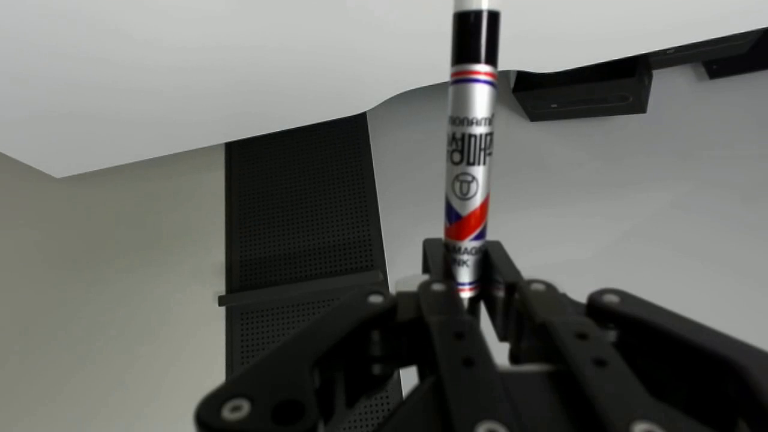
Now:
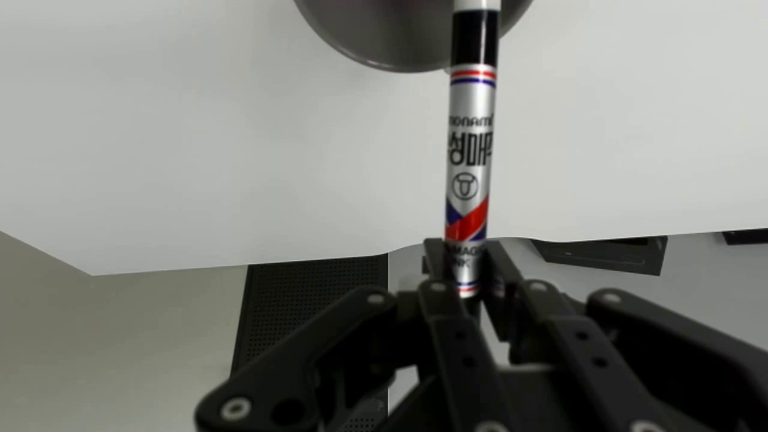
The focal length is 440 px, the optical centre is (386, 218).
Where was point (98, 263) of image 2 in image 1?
[61, 161]
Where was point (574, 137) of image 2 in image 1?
out of view
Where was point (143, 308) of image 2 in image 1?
[123, 225]
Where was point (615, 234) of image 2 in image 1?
[607, 56]
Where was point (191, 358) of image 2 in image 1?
[184, 266]
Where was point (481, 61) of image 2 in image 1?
moved
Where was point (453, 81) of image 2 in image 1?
moved
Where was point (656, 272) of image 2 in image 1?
[643, 110]
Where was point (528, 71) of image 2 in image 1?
out of view
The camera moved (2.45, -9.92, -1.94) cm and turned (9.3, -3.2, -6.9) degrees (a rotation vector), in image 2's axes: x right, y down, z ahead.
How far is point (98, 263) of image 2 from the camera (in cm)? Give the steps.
Same point in image 1: (61, 161)
Lens distortion: small
Corrected for the turn = (61, 161) rotated by (-9.3, 3.2, 6.9) degrees = (106, 198)
Parallax in y = 198 − 263 = -65 px
Pixels from centre = 198 − 218 = -20 px
Depth = (focal length × move down − pixels from centre × move ahead) / parallax = (440 × (-9.92) − (-20) × (-1.94)) / (-65) = (-4364.8 − 38.8) / (-65) = -4403.6 / (-65) = 67.7 cm
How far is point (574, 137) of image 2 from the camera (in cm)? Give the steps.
Same point in image 1: out of view, so can't triangulate
Depth ≈ 41.0 cm
